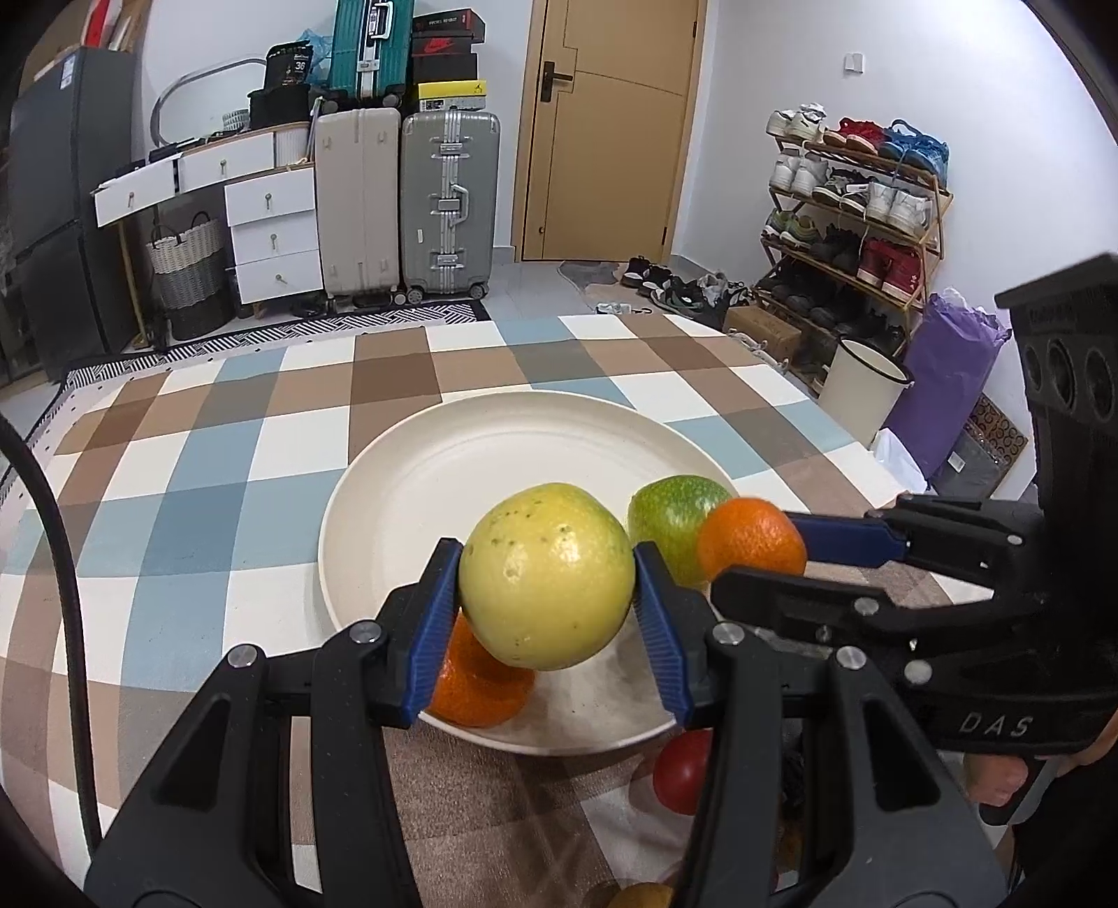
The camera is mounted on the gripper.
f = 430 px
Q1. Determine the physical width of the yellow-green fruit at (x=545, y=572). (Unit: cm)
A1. 4.5 centimeters

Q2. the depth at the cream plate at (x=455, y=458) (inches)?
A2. 9.9 inches

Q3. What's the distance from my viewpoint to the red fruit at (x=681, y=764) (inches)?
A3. 4.7 inches

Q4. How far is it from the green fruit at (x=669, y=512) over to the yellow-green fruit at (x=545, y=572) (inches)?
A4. 3.8 inches

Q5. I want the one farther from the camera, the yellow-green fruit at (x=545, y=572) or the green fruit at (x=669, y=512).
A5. the green fruit

